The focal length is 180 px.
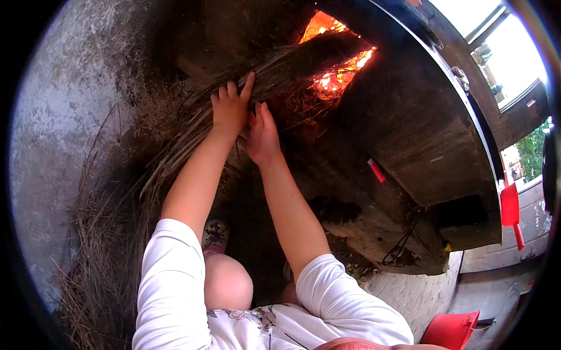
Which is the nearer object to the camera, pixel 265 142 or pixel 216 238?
pixel 265 142

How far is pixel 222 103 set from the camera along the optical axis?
13.59 inches

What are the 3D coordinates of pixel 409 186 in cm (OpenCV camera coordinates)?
(40.8, 5.1, 47.9)

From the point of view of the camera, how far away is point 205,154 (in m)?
0.266

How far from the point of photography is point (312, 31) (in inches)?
22.51

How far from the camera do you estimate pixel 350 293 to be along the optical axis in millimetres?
210

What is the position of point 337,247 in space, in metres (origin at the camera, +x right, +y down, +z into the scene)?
(0.272, 0.391, 0.831)

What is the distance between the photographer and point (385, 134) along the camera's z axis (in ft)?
1.304

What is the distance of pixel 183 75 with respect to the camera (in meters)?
0.514

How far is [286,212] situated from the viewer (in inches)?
12.80

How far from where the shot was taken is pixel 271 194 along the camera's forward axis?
0.343 meters

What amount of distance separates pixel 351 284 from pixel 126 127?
2.447ft

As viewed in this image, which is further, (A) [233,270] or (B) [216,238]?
(B) [216,238]

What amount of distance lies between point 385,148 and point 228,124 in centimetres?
40.1

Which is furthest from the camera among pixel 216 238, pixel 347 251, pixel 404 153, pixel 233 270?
pixel 347 251

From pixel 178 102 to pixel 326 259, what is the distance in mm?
728

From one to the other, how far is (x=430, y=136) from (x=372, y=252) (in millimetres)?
666

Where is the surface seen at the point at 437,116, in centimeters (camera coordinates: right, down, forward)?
(32.8, -11.6, 26.2)

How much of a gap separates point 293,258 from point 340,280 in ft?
0.333

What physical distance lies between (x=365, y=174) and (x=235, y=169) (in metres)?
0.542

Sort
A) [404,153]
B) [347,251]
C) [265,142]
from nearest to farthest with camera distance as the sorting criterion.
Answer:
[265,142] < [404,153] < [347,251]

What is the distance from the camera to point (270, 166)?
1.126 ft
